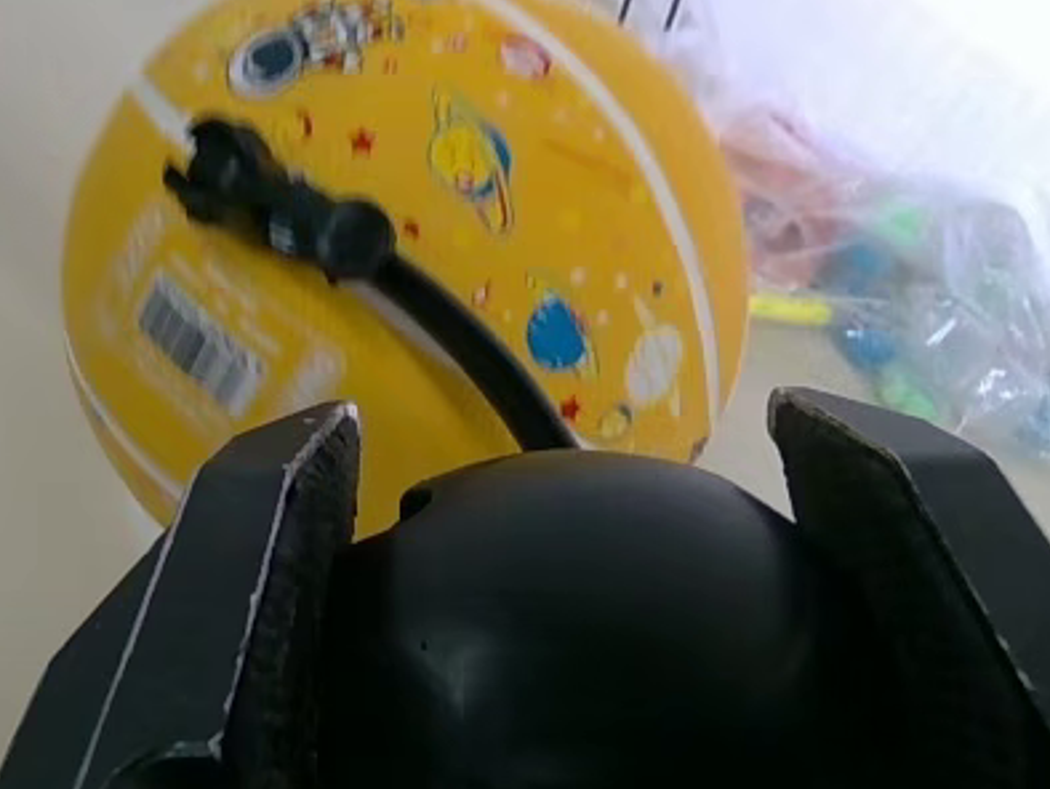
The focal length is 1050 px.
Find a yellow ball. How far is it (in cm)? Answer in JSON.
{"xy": [544, 166], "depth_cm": 20.3}
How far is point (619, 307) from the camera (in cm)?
20.8
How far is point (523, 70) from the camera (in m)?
0.21
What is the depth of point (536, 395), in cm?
16.9
